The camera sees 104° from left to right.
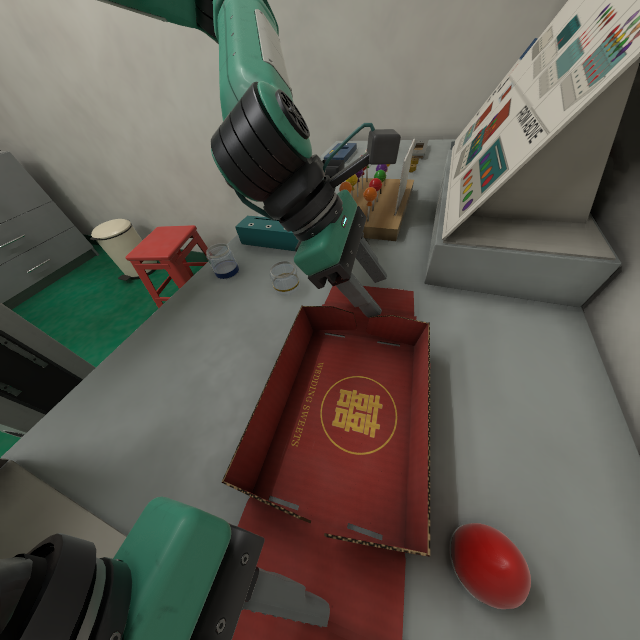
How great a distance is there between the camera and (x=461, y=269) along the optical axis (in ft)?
1.22

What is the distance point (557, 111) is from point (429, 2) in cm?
83.1

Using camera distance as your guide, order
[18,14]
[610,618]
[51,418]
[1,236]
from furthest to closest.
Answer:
[1,236], [18,14], [51,418], [610,618]

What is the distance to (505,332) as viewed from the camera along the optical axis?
33.5cm

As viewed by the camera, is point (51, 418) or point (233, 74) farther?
point (51, 418)

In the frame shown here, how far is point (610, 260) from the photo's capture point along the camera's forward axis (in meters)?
0.30

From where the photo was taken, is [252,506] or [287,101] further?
[252,506]

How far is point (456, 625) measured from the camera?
17.7 centimetres

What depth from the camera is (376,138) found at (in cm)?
20.8

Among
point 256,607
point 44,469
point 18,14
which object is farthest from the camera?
point 18,14

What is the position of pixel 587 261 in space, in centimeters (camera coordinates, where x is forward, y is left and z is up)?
(30.5, -32.7, 7.2)

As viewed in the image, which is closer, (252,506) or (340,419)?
(252,506)

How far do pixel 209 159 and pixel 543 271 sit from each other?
5.030 ft

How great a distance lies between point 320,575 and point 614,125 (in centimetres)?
53.7

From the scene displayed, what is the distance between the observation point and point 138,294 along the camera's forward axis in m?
1.79

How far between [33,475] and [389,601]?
0.37 metres

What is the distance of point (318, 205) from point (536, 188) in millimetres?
320

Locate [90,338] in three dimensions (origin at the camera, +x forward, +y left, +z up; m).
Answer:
(1.545, 1.420, -0.115)

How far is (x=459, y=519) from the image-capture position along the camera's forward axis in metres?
0.21

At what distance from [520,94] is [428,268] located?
0.30 metres

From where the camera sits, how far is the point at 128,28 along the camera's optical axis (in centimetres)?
101.7

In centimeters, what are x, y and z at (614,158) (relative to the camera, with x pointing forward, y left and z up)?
(35.9, -42.3, 23.2)

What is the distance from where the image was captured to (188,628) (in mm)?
95
